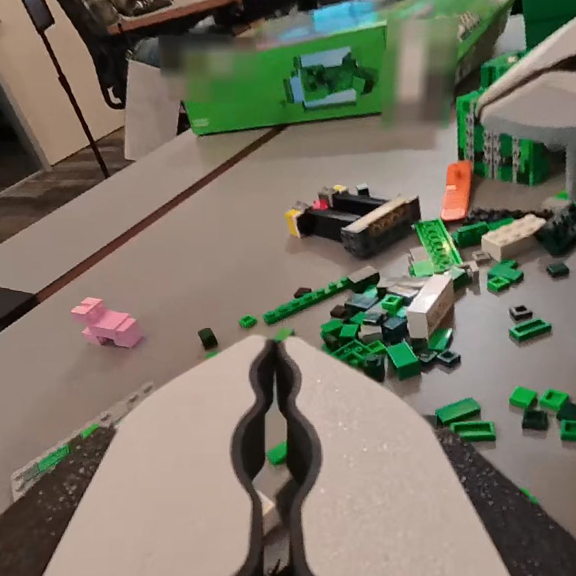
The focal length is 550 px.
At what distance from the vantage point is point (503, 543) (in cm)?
7.1

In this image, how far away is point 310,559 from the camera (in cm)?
6.8

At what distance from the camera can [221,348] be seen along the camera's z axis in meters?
0.30

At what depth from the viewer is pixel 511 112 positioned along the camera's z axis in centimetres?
21.2

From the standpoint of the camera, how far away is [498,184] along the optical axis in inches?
15.21

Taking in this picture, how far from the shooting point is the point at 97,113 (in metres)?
4.41
